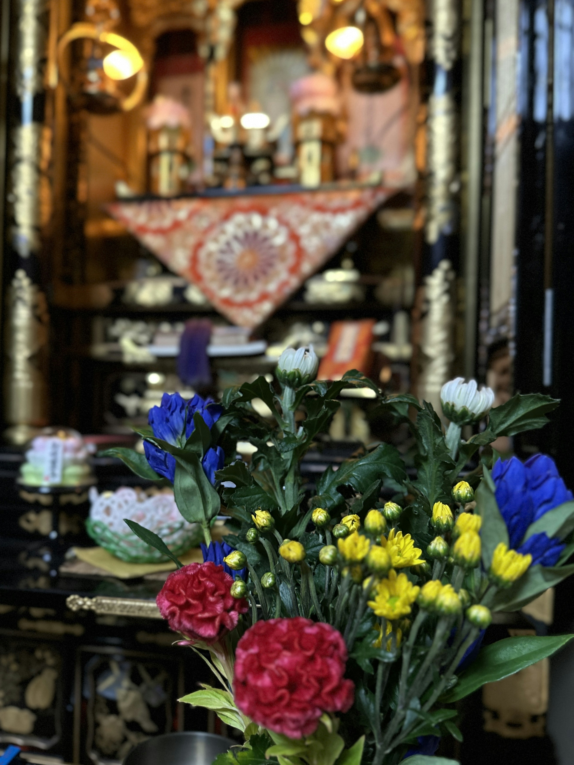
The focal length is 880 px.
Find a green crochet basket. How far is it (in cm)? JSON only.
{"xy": [139, 547], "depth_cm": 93.8}
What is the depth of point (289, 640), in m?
0.444
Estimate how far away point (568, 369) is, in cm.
112.1
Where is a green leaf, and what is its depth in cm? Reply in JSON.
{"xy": [432, 459], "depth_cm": 52.7}
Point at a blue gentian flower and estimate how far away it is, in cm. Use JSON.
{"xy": [180, 431], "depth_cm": 53.8}
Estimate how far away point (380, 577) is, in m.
0.454
